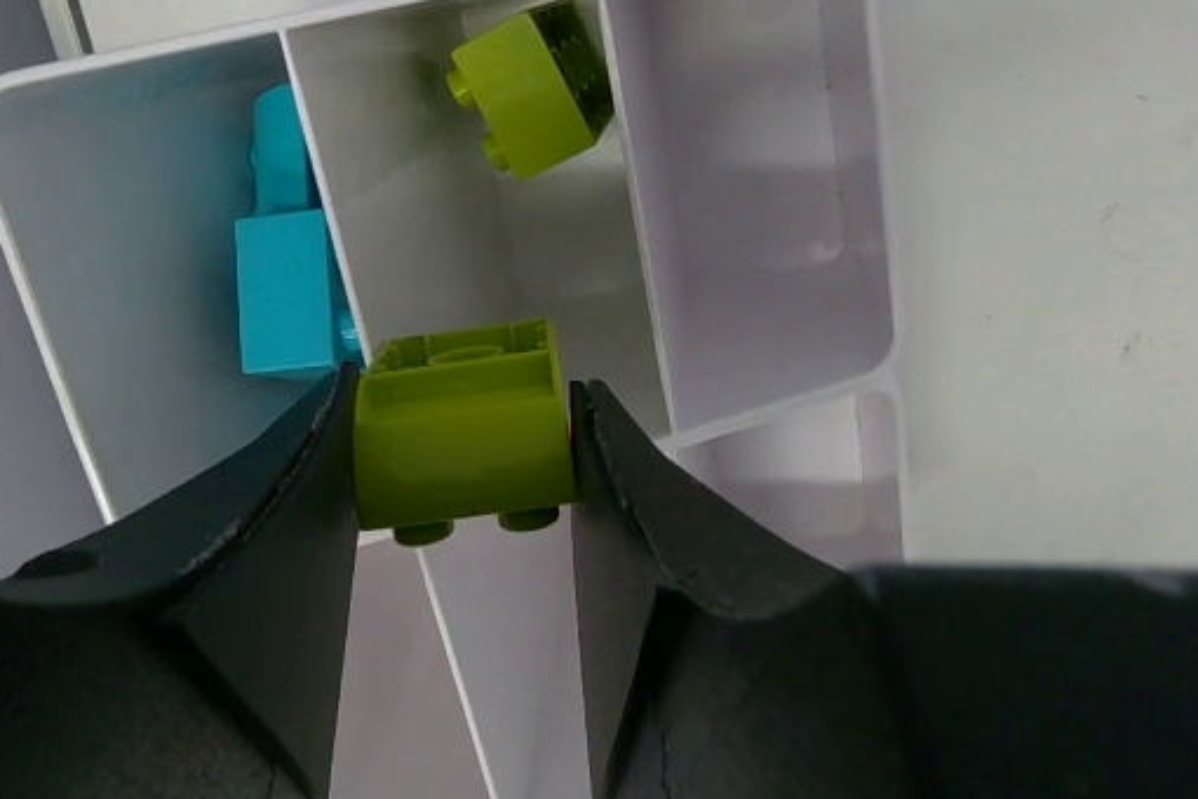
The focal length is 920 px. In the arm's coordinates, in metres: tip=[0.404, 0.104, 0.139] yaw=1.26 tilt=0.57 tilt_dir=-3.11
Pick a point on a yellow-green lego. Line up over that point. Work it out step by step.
Yellow-green lego: at (459, 412)
Spot straight below the gripper: (470, 392)
Gap right in the image ≈ 0.002 m
Gap up in the image ≈ 0.006 m (measured parallel to the ground, though from here the point appears below the landing spot)
Image right, in the arm's axes = (cos(yaw), sin(yaw)) = (cos(1.26), sin(1.26)) = (0.306, 0.952)
Image up, in the arm's axes = (-sin(yaw), cos(yaw)) = (-0.952, 0.306)
Move = gap right * image right + gap up * image up = 0.002 * (0.306, 0.952) + 0.006 * (-0.952, 0.306) = (-0.005, 0.004) m
Goal = tip + move = (0.404, 0.104) + (-0.005, 0.004) = (0.399, 0.108) m
Length of the move = sqrt((-0.005)^2 + 0.004^2) = 0.006 m
Lined up to begin with (within 0.02 m)? 0.006 < 0.02, so yes
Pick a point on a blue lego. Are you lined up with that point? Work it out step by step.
Blue lego: at (299, 334)
Spot straight below the gripper: (470, 392)
Gap right in the image ≈ -0.043 m
Gap up in the image ≈ -0.004 m
Image right, in the arm's axes = (cos(yaw), sin(yaw)) = (cos(1.26), sin(1.26)) = (0.306, 0.952)
Image up, in the arm's axes = (-sin(yaw), cos(yaw)) = (-0.952, 0.306)
Move = gap right * image right + gap up * image up = -0.043 * (0.306, 0.952) + (-0.004) * (-0.952, 0.306) = (-0.009, -0.042) m
Goal = tip + move = (0.404, 0.104) + (-0.009, -0.042) = (0.395, 0.062) m
Length of the move = sqrt((-0.009)^2 + (-0.042)^2) = 0.043 m
Lined up (within 0.02 m)? 0.043 >= 0.02, so no
